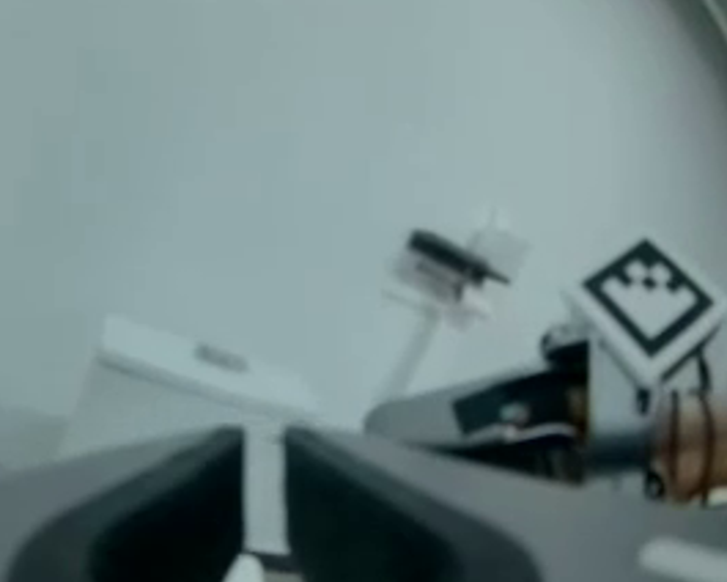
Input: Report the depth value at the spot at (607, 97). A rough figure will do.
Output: Approximately 131 cm.
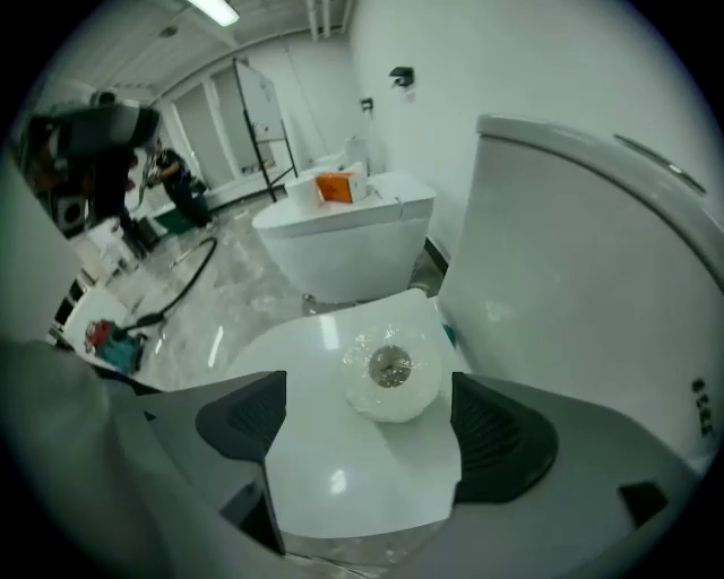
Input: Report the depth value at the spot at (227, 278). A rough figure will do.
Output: Approximately 113 cm.
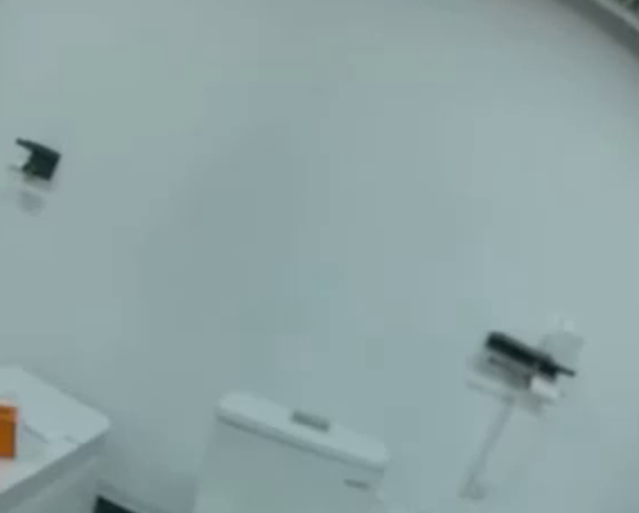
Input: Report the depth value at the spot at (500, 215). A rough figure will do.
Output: Approximately 99 cm.
